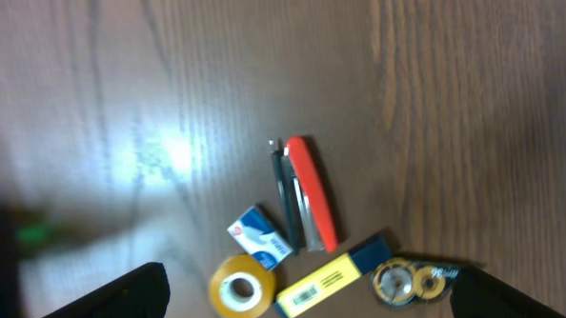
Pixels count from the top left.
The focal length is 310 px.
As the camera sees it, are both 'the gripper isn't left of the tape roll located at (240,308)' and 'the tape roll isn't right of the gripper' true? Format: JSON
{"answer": "yes"}

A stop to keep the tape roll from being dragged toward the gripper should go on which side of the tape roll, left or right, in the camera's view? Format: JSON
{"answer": "right"}

